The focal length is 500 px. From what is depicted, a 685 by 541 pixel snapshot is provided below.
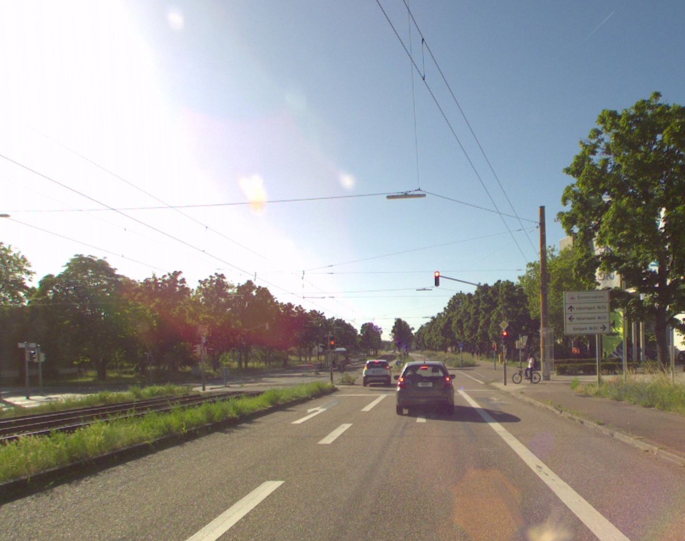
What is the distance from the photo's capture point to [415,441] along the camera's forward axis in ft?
29.0

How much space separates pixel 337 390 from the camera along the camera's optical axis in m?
26.0

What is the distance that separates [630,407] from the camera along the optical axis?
13.0 metres

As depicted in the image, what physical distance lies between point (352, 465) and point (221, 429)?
539 cm

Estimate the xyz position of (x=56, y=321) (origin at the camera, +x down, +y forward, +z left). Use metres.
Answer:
(5.15, 51.06, 25.99)

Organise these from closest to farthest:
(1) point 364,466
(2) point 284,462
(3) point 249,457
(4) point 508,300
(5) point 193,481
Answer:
(5) point 193,481
(1) point 364,466
(2) point 284,462
(3) point 249,457
(4) point 508,300

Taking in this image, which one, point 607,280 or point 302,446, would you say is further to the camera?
point 607,280

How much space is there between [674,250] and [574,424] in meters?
13.2

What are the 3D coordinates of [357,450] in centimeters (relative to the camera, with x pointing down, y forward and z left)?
(298, 812, -26)

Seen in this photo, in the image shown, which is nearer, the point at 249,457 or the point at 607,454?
the point at 607,454

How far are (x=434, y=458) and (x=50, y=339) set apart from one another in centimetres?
5173

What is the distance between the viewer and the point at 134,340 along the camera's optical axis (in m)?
52.9

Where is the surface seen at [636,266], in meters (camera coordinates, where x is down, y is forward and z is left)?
(-0.28, 19.40, -12.14)

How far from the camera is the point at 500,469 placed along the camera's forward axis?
20.7ft

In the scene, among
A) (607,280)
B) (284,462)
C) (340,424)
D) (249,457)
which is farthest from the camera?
(607,280)

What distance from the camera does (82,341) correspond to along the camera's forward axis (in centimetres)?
4965

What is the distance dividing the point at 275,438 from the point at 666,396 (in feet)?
34.4

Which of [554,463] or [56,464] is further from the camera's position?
[56,464]

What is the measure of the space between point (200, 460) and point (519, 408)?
10.3 metres

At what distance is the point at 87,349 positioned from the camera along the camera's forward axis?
50151 millimetres

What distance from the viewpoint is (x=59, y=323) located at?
51.2 metres

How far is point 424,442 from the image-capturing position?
8673 mm

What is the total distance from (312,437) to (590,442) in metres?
5.42
